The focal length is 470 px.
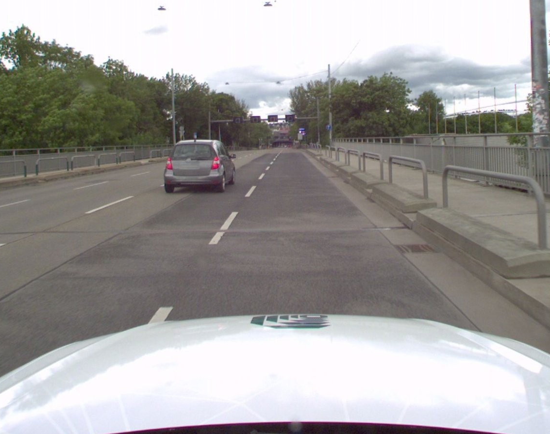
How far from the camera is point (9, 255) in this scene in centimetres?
656

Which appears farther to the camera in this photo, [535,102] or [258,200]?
[258,200]

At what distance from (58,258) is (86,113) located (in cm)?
3160

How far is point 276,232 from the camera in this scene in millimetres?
7776

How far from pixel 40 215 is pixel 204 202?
11.9 feet

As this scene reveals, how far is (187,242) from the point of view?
7.24 m

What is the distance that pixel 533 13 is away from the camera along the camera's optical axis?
957 centimetres

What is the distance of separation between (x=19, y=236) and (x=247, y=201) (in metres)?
5.36

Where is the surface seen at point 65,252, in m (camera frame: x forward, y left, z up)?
(6.74, 2.89, -0.46)

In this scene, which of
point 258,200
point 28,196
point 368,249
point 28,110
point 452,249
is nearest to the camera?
point 452,249

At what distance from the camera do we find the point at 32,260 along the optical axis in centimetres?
637

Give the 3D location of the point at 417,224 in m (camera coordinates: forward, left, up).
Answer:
(7.67, -2.30, -0.10)

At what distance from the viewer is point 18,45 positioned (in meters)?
46.8

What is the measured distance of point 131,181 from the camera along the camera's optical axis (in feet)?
64.8

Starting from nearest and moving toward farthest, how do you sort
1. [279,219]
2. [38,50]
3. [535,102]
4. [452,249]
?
1. [452,249]
2. [279,219]
3. [535,102]
4. [38,50]

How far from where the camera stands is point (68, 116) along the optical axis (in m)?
33.9

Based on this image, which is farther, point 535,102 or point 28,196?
point 28,196

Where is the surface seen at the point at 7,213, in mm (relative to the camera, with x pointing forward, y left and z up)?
(11030, 6134, 124)

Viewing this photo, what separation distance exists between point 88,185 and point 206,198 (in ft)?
25.8

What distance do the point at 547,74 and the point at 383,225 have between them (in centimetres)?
703

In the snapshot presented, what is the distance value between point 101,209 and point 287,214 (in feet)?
14.0

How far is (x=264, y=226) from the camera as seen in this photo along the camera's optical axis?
8488 millimetres
